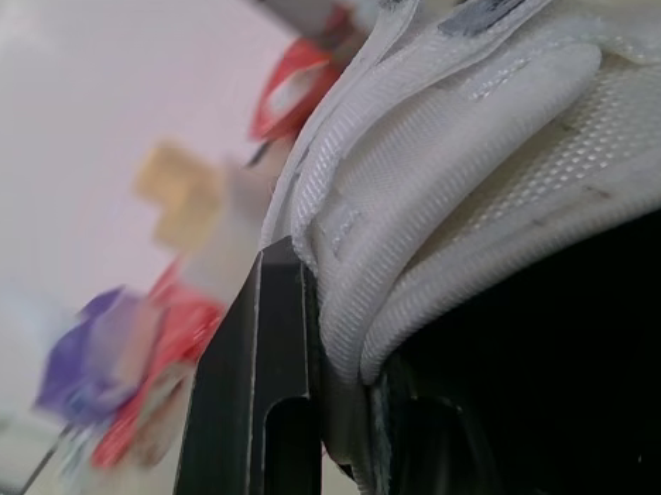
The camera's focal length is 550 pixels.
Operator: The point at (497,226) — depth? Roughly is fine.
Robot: 6 cm
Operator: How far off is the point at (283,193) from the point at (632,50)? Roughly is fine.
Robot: 5 cm
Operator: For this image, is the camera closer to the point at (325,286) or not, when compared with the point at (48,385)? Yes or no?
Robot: yes
